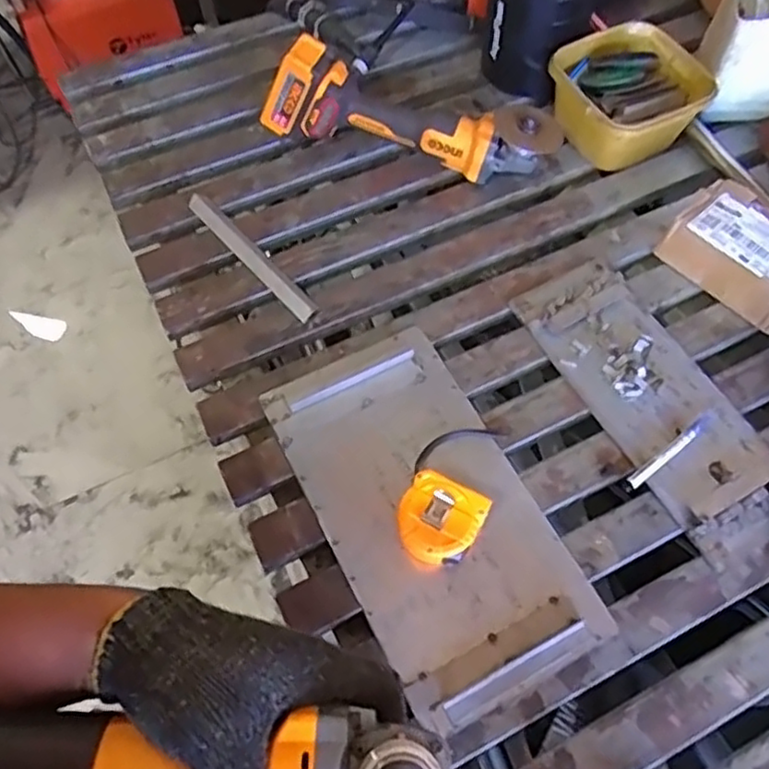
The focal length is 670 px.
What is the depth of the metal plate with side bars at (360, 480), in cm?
68.1
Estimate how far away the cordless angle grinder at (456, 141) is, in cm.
88.0
